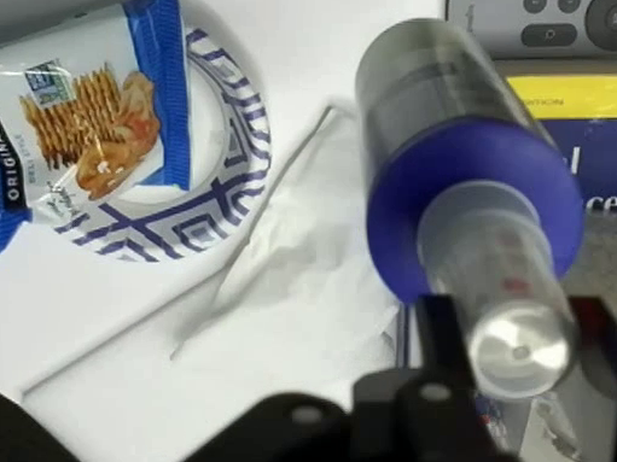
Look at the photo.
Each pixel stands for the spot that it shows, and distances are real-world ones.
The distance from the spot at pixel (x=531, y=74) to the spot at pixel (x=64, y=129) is 252 millimeters.
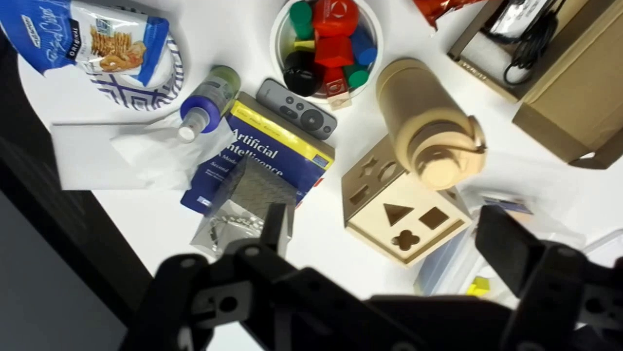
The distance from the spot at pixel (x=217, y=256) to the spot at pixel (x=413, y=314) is 469 millimeters.
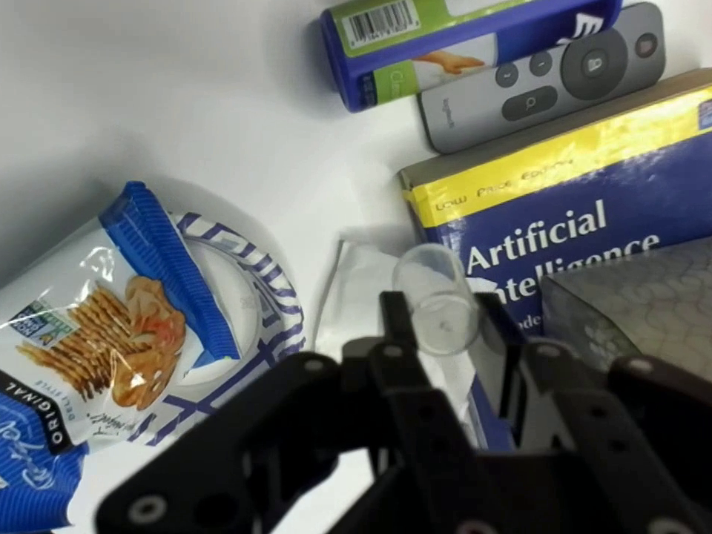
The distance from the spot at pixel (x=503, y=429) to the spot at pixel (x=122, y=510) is 295 millimeters.
